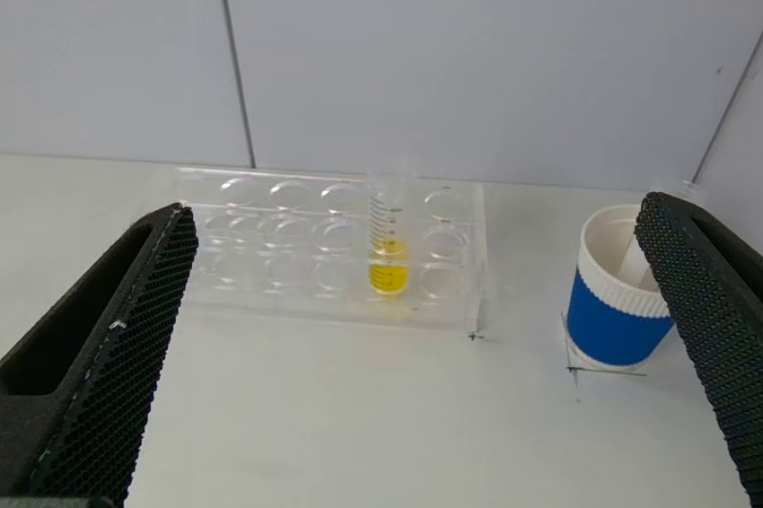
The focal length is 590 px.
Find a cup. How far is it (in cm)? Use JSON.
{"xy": [620, 321], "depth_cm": 34.3}
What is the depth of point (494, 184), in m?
0.538
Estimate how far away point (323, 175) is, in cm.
54.3
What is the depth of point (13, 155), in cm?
57.1
